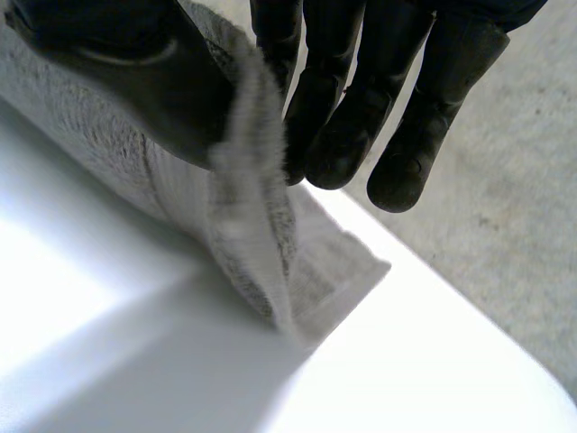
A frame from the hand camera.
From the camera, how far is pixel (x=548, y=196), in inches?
19.2 inches.
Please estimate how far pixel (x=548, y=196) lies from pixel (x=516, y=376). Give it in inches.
9.7 inches.
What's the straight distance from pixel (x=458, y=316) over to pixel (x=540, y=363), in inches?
6.3 inches.
